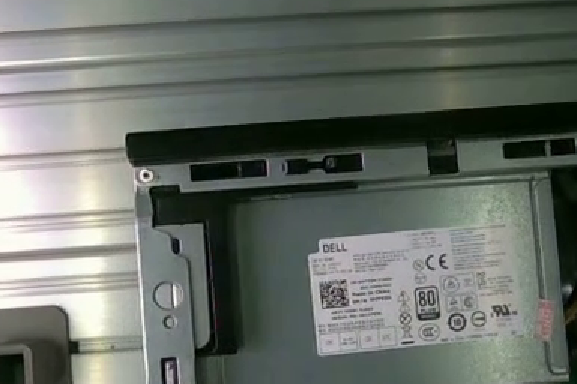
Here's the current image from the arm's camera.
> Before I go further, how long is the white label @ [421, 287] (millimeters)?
75 mm
